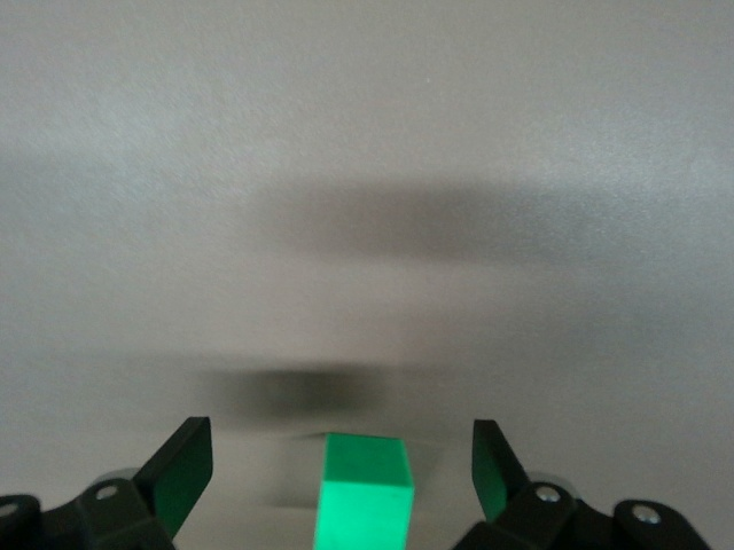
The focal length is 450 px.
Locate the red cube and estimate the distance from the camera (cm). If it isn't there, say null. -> null
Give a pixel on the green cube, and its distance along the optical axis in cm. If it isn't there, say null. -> (364, 487), 15 cm
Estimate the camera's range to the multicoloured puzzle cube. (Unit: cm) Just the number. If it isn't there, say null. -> null
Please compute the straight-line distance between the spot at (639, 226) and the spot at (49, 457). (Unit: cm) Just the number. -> 24
